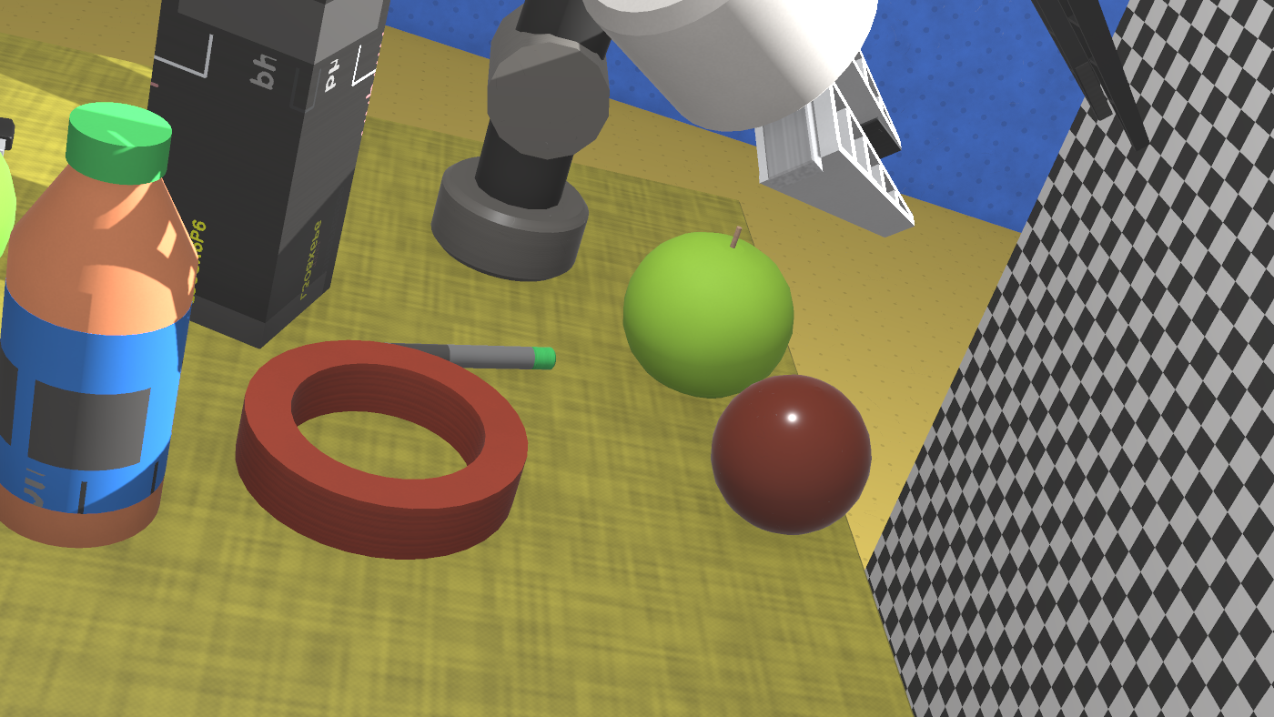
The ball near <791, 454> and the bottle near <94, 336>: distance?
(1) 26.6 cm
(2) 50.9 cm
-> (1) 26.6 cm
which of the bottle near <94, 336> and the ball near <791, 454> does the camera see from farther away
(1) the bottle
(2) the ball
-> (2) the ball
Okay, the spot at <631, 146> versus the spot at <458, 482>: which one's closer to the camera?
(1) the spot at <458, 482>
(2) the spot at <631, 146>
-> (1) the spot at <458, 482>
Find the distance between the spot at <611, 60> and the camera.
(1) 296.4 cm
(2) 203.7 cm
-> (1) 296.4 cm
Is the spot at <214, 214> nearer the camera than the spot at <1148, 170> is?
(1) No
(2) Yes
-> (2) Yes
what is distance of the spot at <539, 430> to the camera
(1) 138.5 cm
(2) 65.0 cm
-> (2) 65.0 cm
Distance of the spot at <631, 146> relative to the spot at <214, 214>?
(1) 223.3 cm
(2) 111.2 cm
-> (1) 223.3 cm
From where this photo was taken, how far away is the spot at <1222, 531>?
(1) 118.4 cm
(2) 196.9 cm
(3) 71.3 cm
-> (3) 71.3 cm
